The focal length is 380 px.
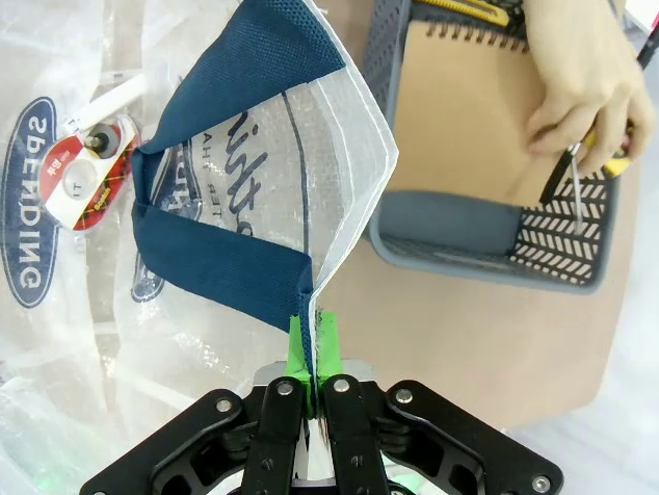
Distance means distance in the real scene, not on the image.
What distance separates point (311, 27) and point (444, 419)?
5.15 inches

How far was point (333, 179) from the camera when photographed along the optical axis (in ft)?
0.48

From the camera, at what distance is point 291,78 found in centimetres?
13.6

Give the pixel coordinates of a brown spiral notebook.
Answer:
(465, 113)

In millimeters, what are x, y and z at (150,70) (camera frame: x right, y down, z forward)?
(-164, -163, 292)

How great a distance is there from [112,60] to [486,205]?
40.8 centimetres

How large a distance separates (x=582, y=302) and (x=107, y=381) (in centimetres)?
59.1

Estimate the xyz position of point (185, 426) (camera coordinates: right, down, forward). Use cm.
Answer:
(-3.7, 4.6, 8.4)

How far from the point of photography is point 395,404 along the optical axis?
9.3cm

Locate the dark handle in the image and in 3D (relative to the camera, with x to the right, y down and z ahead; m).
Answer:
(226, 260), at (-0.050, 0.006, 0.179)

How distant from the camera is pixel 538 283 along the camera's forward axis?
0.878ft

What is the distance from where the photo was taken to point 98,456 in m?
0.32

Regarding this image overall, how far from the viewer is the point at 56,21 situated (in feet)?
0.87

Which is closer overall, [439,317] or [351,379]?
[351,379]

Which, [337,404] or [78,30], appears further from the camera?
[78,30]

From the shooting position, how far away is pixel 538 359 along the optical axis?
16.87 inches

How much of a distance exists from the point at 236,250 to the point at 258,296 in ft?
0.08

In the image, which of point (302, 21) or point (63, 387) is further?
point (63, 387)

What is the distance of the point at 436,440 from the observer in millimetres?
83
